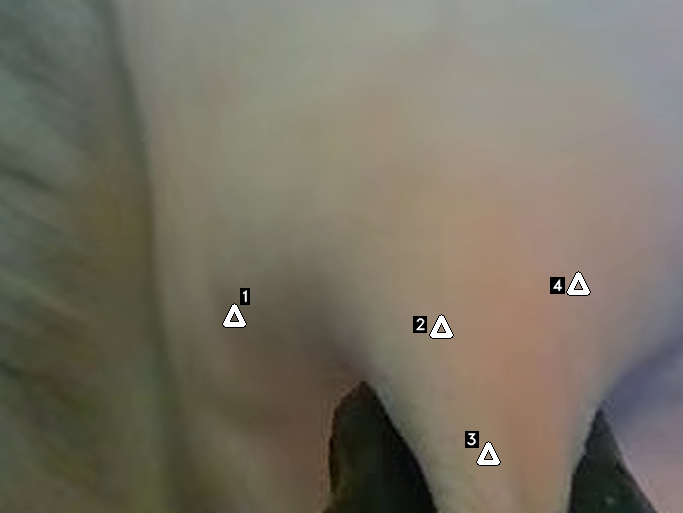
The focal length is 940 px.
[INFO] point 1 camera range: 0.110 m
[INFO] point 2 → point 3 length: 0.010 m
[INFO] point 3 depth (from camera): 0.065 m
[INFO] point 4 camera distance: 0.081 m
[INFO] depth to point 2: 0.069 m
